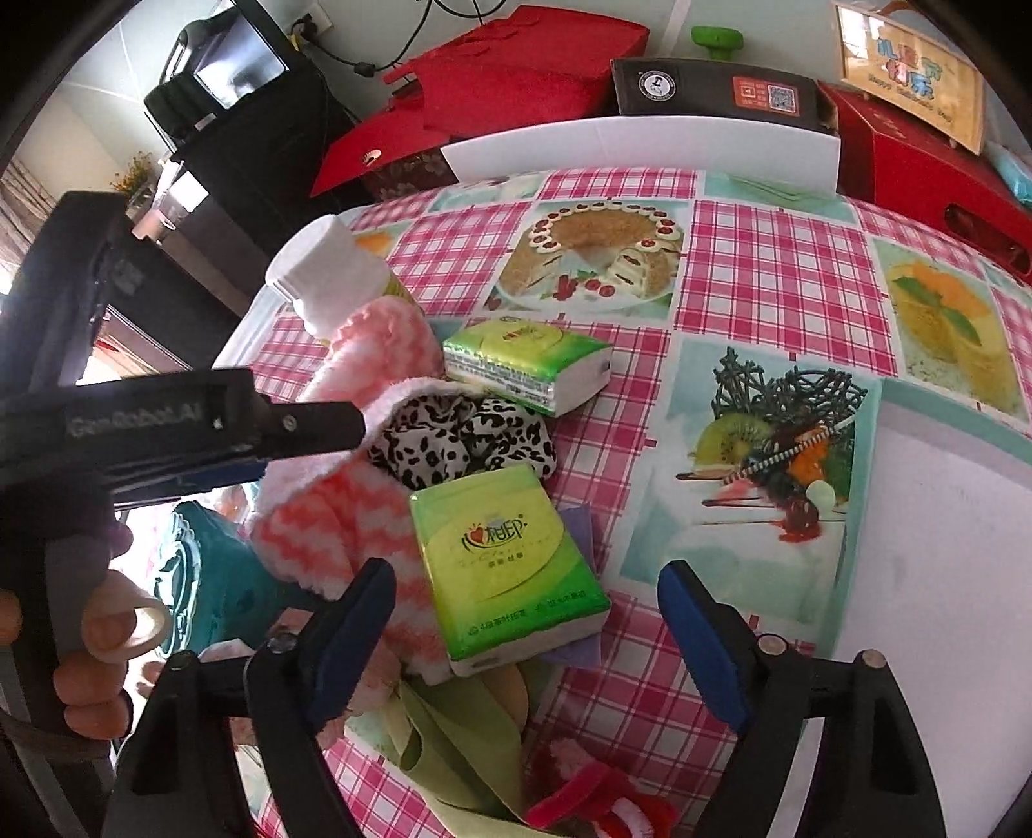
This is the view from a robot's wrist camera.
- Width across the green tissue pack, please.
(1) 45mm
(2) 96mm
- (1) 45mm
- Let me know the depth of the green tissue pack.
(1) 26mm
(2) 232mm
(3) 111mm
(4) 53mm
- (3) 111mm
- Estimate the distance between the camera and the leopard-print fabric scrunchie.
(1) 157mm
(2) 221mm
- (1) 157mm
